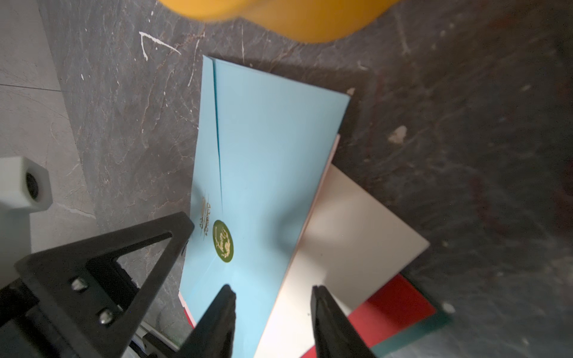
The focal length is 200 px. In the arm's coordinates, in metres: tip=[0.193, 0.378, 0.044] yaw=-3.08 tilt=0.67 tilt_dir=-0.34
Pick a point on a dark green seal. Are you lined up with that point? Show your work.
Dark green seal: pixel (221, 234)
Where the gripper would land if lowered vertically: (306, 262)
Error right in the image ≈ -0.075 m
Error up in the image ≈ -0.005 m (measured in the arm's xy plane; from this camera angle, the point appears above the landing spot)
Image right, in the arm's axes = (cos(yaw), sin(yaw)) = (cos(-3.08), sin(-3.08)) = (-0.998, -0.062)
Image up, in the arm's axes = (-sin(yaw), cos(yaw)) = (0.062, -0.998)
Move = error right × image right + error up × image up = -0.075 × (-0.998, -0.062) + (-0.005) × (0.062, -0.998) = (0.075, 0.010) m
Target = tip + move = (0.193, 0.378) + (0.075, 0.010) = (0.268, 0.388) m
Distance to move = √(0.075² + 0.010²) = 0.076 m
Lined up (within 0.02 m)? 0.076 ≥ 0.02, so no
